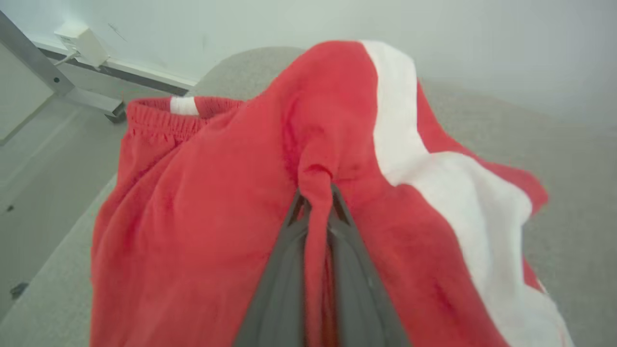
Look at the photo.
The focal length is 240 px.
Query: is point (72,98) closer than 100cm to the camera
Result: yes
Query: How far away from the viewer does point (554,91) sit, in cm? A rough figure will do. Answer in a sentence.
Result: The range from the camera to point (554,91) is 32cm.
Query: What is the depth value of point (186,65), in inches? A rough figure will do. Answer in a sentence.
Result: From the viewpoint of this photo, point (186,65) is 20in away.
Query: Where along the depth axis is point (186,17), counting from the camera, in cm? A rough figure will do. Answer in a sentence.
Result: The camera sees point (186,17) at a depth of 40cm.
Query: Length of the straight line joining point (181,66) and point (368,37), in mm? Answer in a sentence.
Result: From point (181,66) to point (368,37) it is 405mm.
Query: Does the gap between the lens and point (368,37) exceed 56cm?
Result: no
